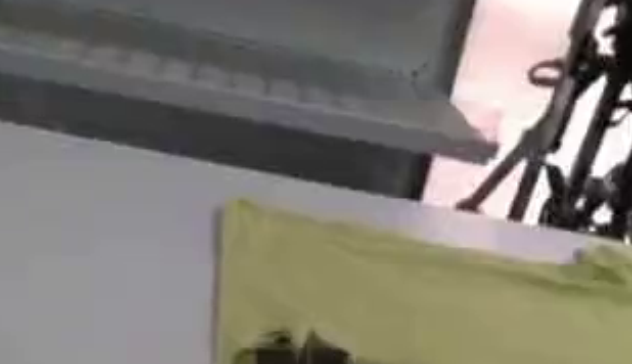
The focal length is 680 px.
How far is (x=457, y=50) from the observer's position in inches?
54.09

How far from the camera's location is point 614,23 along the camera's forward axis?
1.226m

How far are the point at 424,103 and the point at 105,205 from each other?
0.850 m

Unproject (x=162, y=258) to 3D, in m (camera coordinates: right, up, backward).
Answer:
(-0.089, -0.045, -0.385)

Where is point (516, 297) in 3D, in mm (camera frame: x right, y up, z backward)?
(130, -76, -454)

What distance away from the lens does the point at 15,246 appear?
35.8 cm

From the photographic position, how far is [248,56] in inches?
48.08

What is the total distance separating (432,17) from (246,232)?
1.017m

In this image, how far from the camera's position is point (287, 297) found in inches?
14.94

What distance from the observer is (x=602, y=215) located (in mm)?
1277

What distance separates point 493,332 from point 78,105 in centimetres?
109.0

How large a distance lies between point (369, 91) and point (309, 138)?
22.0 cm

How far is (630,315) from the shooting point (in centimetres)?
47.1

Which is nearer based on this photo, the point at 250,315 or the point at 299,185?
the point at 250,315

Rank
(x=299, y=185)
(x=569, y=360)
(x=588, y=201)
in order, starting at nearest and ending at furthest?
1. (x=569, y=360)
2. (x=299, y=185)
3. (x=588, y=201)

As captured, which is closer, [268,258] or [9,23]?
[268,258]

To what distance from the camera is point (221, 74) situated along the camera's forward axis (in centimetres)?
108.1

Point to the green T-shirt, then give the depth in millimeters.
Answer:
(565, 360), 394 millimeters
